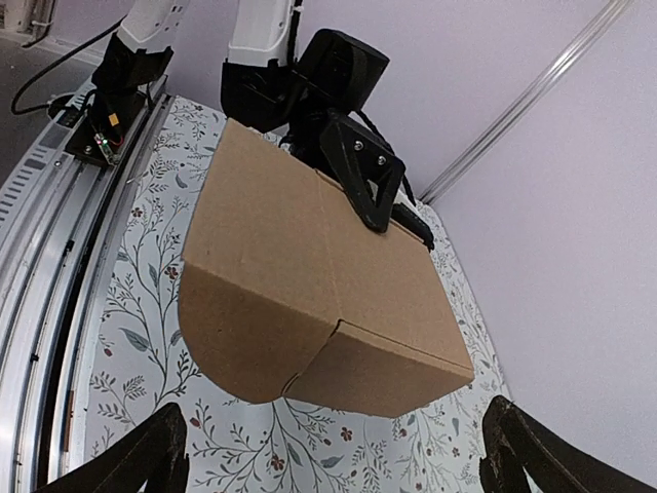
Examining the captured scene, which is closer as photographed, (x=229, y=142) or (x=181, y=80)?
(x=229, y=142)

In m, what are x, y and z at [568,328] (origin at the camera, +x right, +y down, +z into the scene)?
(0.457, 0.161, 0.552)

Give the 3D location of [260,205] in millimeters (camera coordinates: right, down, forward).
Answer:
(-28, -15, 137)

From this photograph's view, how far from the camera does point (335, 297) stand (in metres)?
0.131

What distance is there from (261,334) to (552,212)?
73.5cm

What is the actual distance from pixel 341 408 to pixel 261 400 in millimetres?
46

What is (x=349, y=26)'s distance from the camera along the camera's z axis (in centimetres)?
58.3

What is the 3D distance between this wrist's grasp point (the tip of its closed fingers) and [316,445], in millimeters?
293

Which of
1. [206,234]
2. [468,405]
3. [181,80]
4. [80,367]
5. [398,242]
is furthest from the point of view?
[181,80]

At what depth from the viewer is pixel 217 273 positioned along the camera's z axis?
9.9cm

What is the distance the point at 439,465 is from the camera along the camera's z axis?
40.1 centimetres

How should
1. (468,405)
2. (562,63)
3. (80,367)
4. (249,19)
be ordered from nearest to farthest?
(80,367) → (249,19) → (468,405) → (562,63)

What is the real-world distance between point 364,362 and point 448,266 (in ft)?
2.252

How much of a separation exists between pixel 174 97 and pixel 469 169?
2.406 ft

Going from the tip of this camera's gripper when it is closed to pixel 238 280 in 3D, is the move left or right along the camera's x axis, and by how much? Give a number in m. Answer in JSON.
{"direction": "left", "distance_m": 0.029}

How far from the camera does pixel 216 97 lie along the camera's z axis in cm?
65.5

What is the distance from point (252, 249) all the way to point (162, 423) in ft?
0.207

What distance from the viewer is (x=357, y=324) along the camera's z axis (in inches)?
5.09

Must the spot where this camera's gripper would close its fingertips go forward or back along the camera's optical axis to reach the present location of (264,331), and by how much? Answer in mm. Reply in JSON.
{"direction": "forward", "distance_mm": 20}

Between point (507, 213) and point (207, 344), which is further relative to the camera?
point (507, 213)

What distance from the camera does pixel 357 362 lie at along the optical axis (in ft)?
0.441

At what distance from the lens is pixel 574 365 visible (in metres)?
0.517

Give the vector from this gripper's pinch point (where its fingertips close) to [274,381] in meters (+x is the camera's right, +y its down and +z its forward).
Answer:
(-0.023, 0.001, 0.035)

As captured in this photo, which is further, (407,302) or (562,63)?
(562,63)

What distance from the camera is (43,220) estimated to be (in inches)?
11.62

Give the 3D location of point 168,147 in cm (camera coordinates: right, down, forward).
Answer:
(-24.8, -14.9, 48.5)

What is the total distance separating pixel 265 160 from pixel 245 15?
21.1cm
